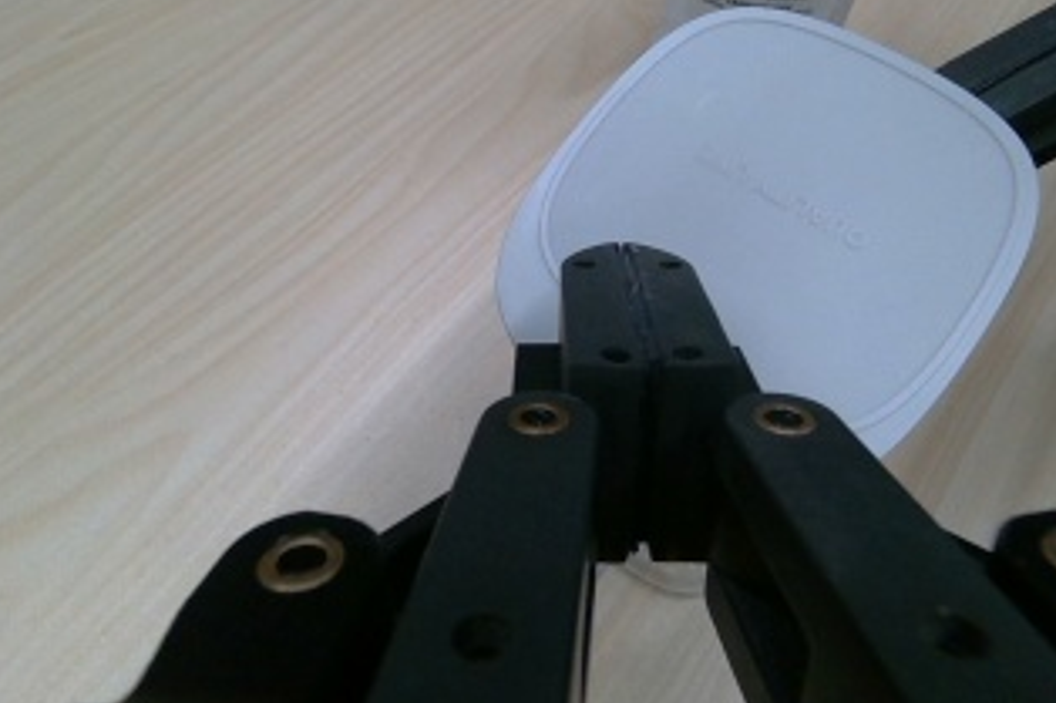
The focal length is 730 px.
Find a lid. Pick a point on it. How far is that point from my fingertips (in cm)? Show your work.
Where the fingertips would meet: at (637, 322), depth ~ 11.2 cm
Lid: at (781, 156), depth ~ 12.7 cm
Ahead = object depth - fingertip depth = 12.7 - 11.2 = 1.5 cm
Right of the fingertips ~ 2.7 cm
Down from the fingertips ~ -2.9 cm
Distance = sqrt(ahead**2 + right**2 + down**2) = sqrt(1.5**2 + 2.7**2 + (-2.9)**2) = 4.2 cm
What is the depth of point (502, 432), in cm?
7.3
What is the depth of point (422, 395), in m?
0.235
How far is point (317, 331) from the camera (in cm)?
24.5
